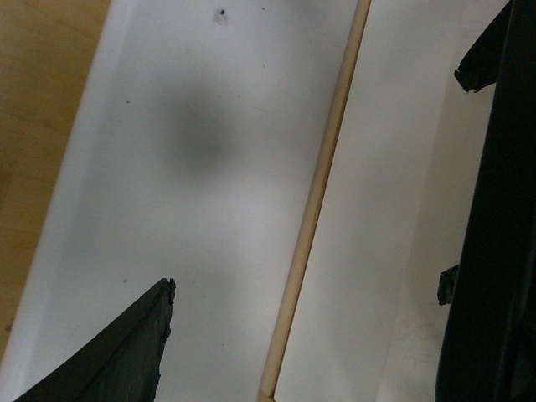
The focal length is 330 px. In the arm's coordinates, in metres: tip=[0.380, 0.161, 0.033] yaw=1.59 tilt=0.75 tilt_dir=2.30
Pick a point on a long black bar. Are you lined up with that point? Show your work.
Long black bar: at (490, 243)
Going straight down, the gripper lands at: (160, 228)
Offset right in the picture ~ 0.020 m
Offset up in the picture ~ 0.016 m, after correcting for the viewing angle (in raw pixels, the point is below the landing spot)
Picture right, in the arm's axes = (cos(yaw), sin(yaw)) = (cos(1.59), sin(1.59)) = (-0.019, 1.000)
Picture up, in the arm's axes = (-sin(yaw), cos(yaw)) = (-1.000, -0.019)
Move = offset right * picture right + offset up * picture up = 0.020 * (-0.019, 1.000) + 0.016 * (-1.000, -0.019) = (-0.016, 0.020) m
New position = tip + move = (0.380, 0.161) + (-0.016, 0.020) = (0.364, 0.181) m
Length of the move = sqrt((-0.016)**2 + 0.020**2) = 0.026 m
Lined up (within 0.02 m)? 0.026 >= 0.02, so no
